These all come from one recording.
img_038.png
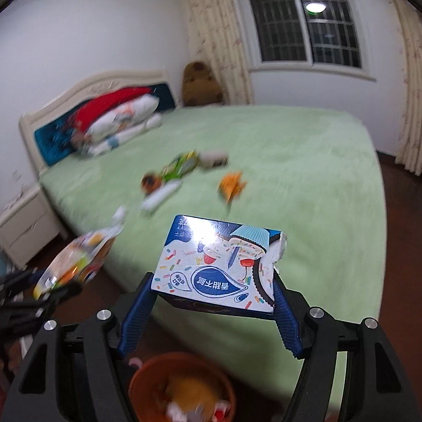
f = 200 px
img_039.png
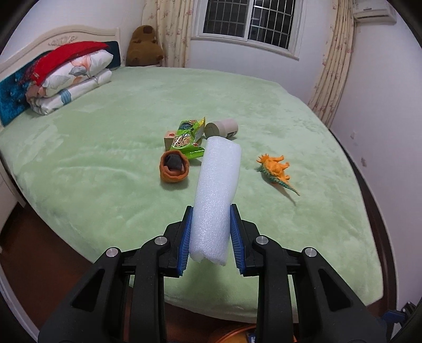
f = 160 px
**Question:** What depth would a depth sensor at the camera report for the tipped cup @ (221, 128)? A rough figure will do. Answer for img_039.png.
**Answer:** 14 inches

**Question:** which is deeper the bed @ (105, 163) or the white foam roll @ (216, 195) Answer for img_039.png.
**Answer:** the bed

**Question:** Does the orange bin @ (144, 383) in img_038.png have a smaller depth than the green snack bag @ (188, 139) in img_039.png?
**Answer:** no

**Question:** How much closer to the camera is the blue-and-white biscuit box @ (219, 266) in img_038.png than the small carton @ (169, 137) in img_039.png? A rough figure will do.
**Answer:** 8 inches

